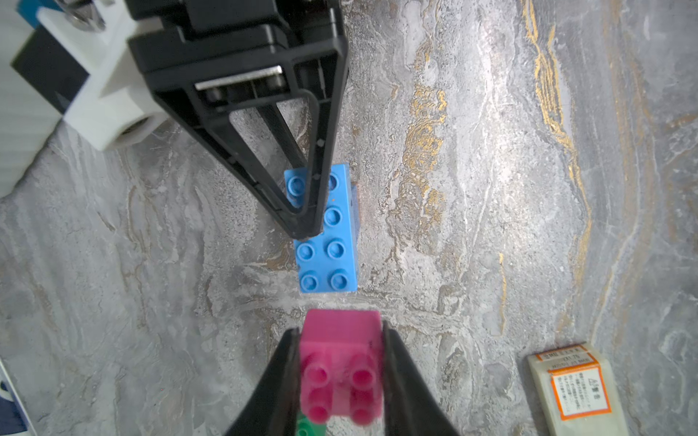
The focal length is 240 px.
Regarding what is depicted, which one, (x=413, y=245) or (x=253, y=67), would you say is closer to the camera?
(x=253, y=67)

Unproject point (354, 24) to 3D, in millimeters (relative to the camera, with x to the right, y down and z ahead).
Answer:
(8, -123, 176)

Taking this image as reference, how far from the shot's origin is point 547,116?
172 millimetres

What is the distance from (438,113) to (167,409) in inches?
15.22

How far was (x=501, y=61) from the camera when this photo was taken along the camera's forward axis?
0.169m

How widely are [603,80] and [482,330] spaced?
0.191 metres

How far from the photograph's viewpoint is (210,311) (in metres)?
0.235

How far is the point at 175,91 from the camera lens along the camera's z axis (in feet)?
0.270

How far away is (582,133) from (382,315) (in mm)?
197

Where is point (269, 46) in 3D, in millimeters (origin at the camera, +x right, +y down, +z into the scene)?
(-22, -45, 74)

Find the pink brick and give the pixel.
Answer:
(340,362)

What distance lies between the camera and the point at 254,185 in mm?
106

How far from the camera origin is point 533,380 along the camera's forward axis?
0.208 m

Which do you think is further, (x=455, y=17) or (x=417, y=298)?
(x=417, y=298)

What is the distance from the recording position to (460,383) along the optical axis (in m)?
0.217

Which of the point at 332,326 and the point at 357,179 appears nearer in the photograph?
the point at 332,326

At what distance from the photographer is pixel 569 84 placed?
0.167 meters

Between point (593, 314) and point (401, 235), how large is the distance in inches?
6.34
